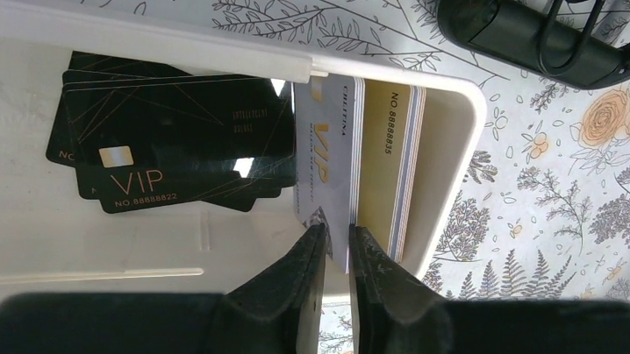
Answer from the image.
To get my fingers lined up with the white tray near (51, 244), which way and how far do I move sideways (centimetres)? Roughly 10.8 centimetres left.
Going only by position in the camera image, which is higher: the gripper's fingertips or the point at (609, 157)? The point at (609, 157) is higher in the camera image.
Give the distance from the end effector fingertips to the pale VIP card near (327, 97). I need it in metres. My estimate: 0.053 metres.
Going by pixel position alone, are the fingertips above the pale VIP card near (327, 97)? No.
